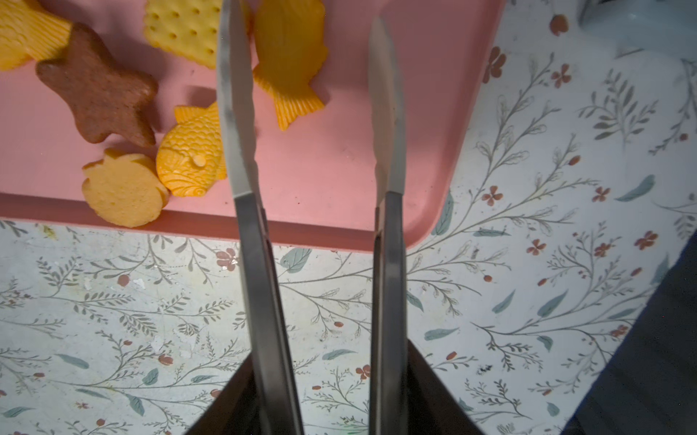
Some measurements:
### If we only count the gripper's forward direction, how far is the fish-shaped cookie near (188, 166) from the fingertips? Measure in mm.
roughly 67 millimetres

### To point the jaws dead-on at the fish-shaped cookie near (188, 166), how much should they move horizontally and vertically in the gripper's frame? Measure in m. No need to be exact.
left: 0.08 metres and up: 0.05 metres

